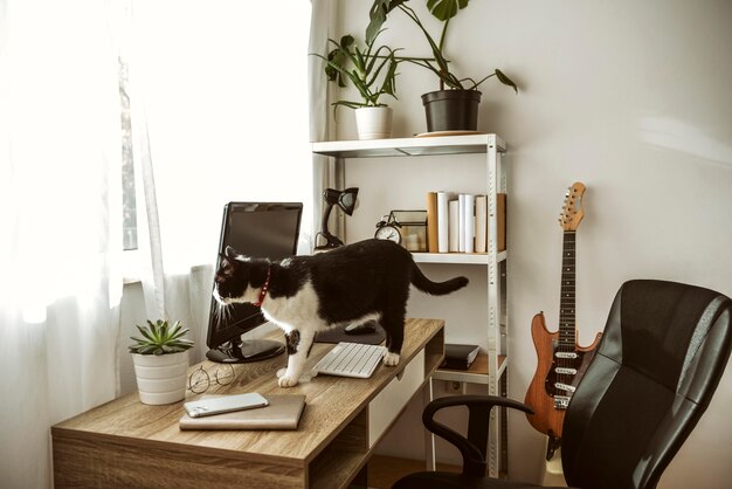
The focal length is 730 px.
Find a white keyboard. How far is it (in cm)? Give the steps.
Pixel: (351, 360)
Opposite edges: (315, 366), (385, 353)
Size in pixels = √((385 - 315)² + (366 - 353)²) = 71 px
Physical size ≈ 18.2 cm
Depth = focal length · physical size / size in pixels = 730 · 18.2 / 71 = 187.1 cm
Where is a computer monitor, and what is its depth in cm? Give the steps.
Pixel: (256, 242)
Opposite edges: (230, 362), (268, 202)
Size in pixels = √((268 - 230)² + (362 - 202)²) = 164 px
Physical size ≈ 43.0 cm
Depth = focal length · physical size / size in pixels = 730 · 43.0 / 164 = 191.4 cm
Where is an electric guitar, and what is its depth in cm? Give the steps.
Pixel: (563, 341)
Opposite edges: (549, 455), (577, 184)
Size in pixels = √((577 - 549)² + (455 - 184)²) = 272 px
Physical size ≈ 90.3 cm
Depth = focal length · physical size / size in pixels = 730 · 90.3 / 272 = 242.3 cm
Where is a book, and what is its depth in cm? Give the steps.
Pixel: (253, 418)
Opposite edges: (178, 426), (304, 407)
Size in pixels = √((304 - 178)² + (426 - 407)²) = 127 px
Physical size ≈ 26.0 cm
Depth = focal length · physical size / size in pixels = 730 · 26.0 / 127 = 149.4 cm
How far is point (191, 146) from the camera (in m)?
2.009
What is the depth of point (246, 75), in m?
2.316
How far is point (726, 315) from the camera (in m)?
1.421
